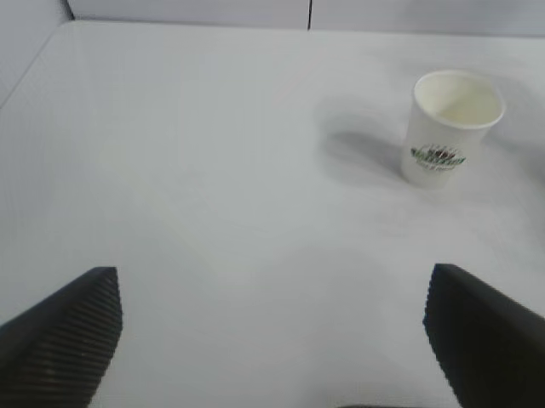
Comparing the surface at (415, 363) with the surface at (507, 337), the object at greater depth is the surface at (415, 363).
The surface at (515, 36) sits 71.1 cm from the camera.
The estimated distance from the surface at (415, 363) to the surface at (152, 259) is 26.5 cm.
The camera sees the surface at (245, 285) at a depth of 42.7 cm.
Along the camera's viewing axis, the surface at (326, 376) is 37.8 cm out.
The surface at (152, 259) sits 44.0 cm from the camera.
In camera coordinates, the surface at (195, 291) has a depth of 42.1 cm.
